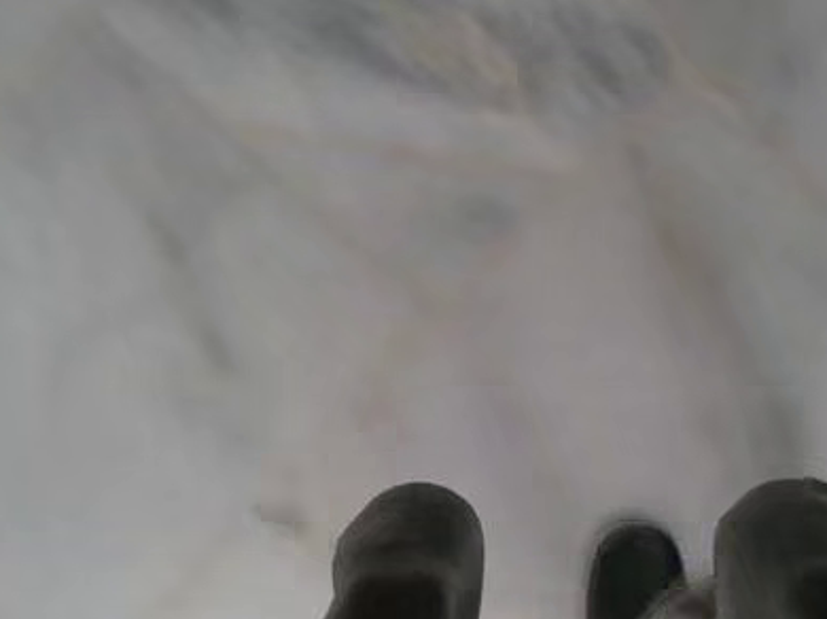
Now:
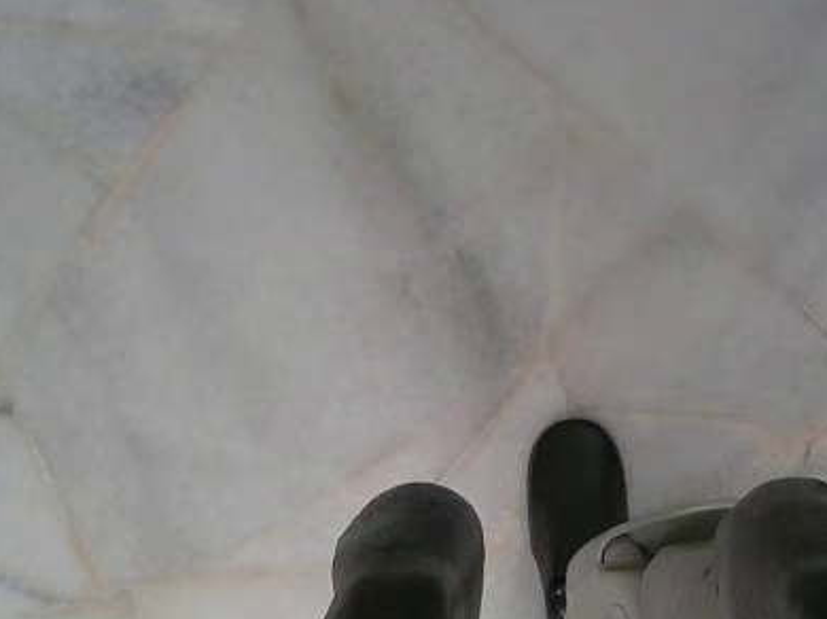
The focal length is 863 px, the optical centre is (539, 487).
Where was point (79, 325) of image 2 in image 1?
[383, 443]
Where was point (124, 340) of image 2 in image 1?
[428, 460]
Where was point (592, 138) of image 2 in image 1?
out of view
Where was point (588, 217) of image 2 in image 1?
out of view
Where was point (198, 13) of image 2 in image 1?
[537, 149]
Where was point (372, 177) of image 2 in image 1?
[693, 318]
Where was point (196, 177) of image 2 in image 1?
[519, 305]
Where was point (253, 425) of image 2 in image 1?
[552, 552]
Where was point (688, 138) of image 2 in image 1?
out of view
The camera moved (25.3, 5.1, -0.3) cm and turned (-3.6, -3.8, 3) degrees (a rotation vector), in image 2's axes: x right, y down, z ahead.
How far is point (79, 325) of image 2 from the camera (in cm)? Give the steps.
Match in image 1: (383, 443)
Lens distortion: small
Without the rotation = (383, 443) rotated by (3.6, 3.8, -3) degrees = (437, 396)
Parallax in x = 437 - 79 = 358 px
Pixels from centre = 437 - 539 = -102 px
Depth = (focal length * move right - pixels from centre * move ahead) / parallax = (863 * 25.3 - (-102) * (-0.3)) / 358 = (21833.9 - 30.6) / 358 = 21803.3 / 358 = 60.9 cm
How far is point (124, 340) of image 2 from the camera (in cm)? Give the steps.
Match in image 1: (428, 460)
Lens distortion: small
Without the rotation = (428, 460) rotated by (3.6, 3.8, -3) degrees = (483, 410)
Parallax in x = 483 - 124 = 359 px
Pixels from centre = 483 - 539 = -56 px
Depth = (focal length * move right - pixels from centre * move ahead) / parallax = (863 * 25.3 - (-56) * (-0.3)) / 359 = (21833.9 - 16.8) / 359 = 21817.1 / 359 = 60.8 cm
